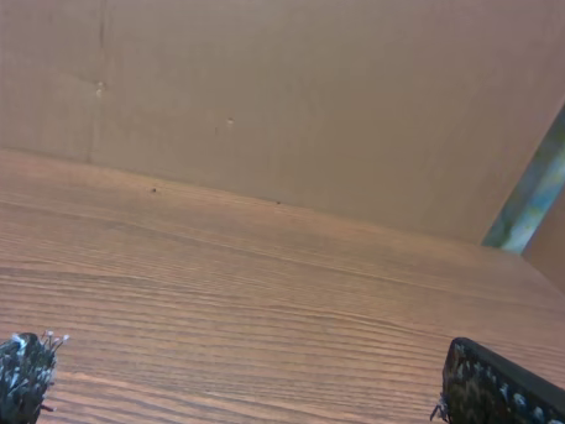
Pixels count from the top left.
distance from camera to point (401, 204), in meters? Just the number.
0.674

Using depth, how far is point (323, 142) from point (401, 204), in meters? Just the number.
0.172

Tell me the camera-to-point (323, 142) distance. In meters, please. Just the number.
0.616

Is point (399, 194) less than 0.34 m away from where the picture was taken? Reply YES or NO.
NO

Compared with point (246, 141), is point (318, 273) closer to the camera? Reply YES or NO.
YES

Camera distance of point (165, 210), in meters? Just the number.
0.526

